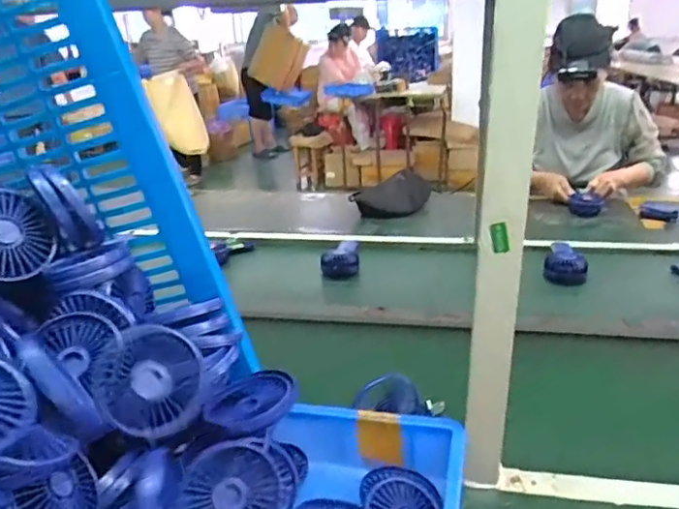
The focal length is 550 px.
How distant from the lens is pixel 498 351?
21.45 inches

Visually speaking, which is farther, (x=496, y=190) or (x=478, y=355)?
(x=478, y=355)

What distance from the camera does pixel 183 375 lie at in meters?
0.487

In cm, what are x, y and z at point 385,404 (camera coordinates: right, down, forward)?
(5.7, 18.4, 68.1)

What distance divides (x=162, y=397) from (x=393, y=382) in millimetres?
301

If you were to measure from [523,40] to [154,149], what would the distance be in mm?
351

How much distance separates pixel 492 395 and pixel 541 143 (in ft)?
4.572

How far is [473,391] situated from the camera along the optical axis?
57.9 cm

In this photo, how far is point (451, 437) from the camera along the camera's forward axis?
1.976 feet

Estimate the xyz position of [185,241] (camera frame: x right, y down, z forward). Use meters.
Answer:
(-0.159, -0.013, 0.579)

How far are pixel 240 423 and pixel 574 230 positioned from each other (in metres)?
1.135

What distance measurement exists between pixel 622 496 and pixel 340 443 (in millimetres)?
323

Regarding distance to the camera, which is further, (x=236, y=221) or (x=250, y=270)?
(x=236, y=221)

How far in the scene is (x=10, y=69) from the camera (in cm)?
54.3

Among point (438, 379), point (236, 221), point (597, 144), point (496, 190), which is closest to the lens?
point (496, 190)

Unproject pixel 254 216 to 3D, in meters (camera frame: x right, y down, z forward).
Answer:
(-0.310, -0.139, 2.035)

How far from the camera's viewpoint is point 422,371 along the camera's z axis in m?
1.203

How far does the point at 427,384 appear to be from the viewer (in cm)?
120.6

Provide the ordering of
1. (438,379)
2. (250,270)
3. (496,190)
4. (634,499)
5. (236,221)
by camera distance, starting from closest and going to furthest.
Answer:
(496,190) < (634,499) < (438,379) < (250,270) < (236,221)

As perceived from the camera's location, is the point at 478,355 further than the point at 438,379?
No

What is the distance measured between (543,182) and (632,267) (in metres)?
0.462

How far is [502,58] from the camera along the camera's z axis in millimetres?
464

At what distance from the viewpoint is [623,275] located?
126.0 centimetres
